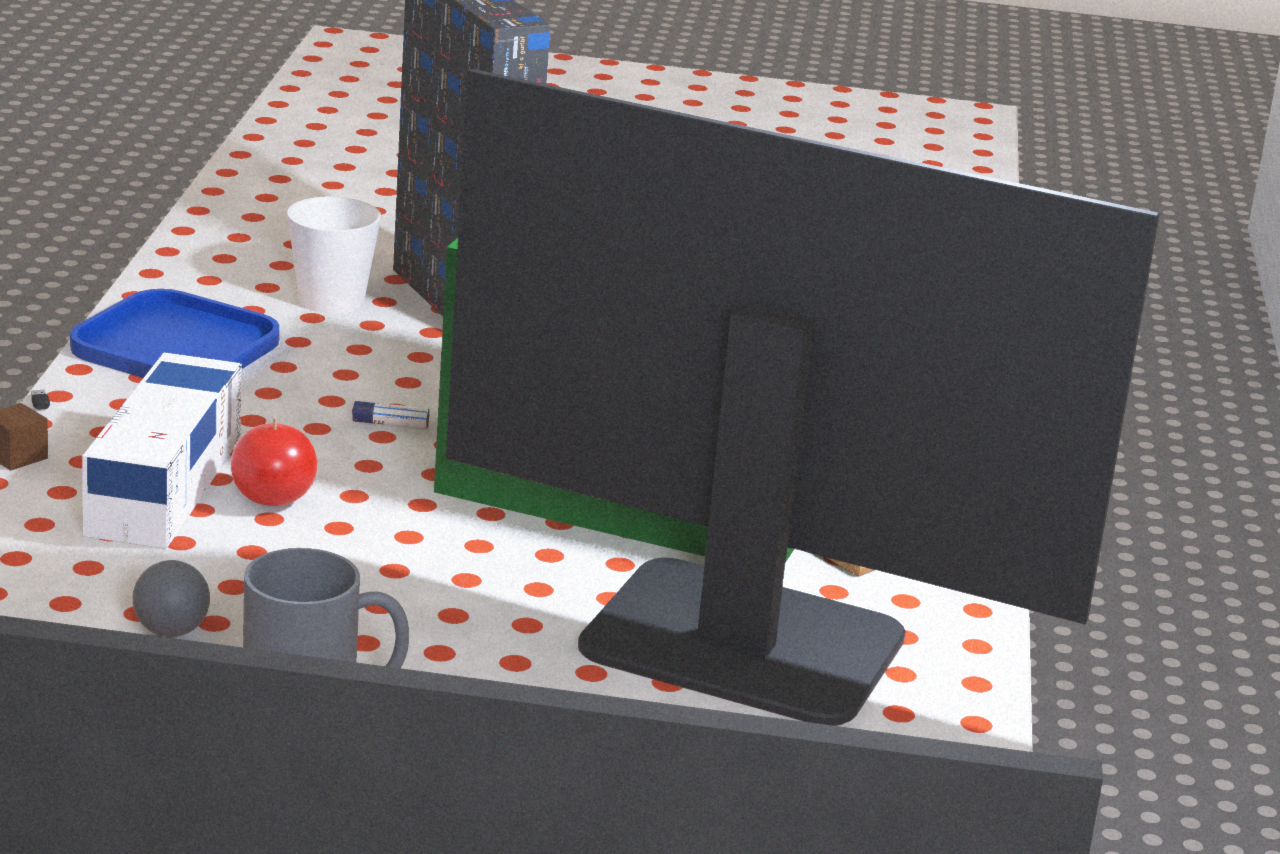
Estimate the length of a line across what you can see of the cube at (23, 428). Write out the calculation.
Physical size: about 5.2 cm
Edges: (23, 404), (23, 466)
Size in the image = 466 - 404 = 62 px
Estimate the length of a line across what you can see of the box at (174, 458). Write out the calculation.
Physical size: about 10.0 cm
Edges: (113, 417), (210, 482)
Size in the image = sqrt((210 - 113)^2 + (482 - 417)^2) = 117 px
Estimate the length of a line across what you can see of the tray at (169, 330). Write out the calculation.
Physical size: about 19.0 cm
Edges: (70, 339), (277, 322)
Size in the image = sqrt((277 - 70)^2 + (339 - 322)^2) = 208 px
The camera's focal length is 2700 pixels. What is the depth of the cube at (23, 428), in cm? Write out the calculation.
Depth = focal length * physical size / size in the image = 2700 * 5.2 / 62 = 226.5 cm
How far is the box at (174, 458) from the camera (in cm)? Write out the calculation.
Depth = focal length * physical size / size in the image = 2700 * 10.0 / 117 = 230.8 cm
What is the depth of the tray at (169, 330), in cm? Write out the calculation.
Depth = focal length * physical size / size in the image = 2700 * 19.0 / 208 = 246.6 cm
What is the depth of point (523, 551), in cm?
216.5
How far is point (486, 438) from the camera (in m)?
2.07
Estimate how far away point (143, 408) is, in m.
2.18
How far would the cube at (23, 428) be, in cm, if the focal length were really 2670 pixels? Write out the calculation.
Depth = focal length * physical size / size in the image = 2670 * 5.2 / 62 = 223.9 cm
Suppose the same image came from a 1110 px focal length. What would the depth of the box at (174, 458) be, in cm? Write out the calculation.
Depth = focal length * physical size / size in the image = 1110 * 10.0 / 117 = 94.9 cm
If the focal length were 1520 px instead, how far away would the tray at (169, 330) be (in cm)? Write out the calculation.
Depth = focal length * physical size / size in the image = 1520 * 19.0 / 208 = 138.8 cm
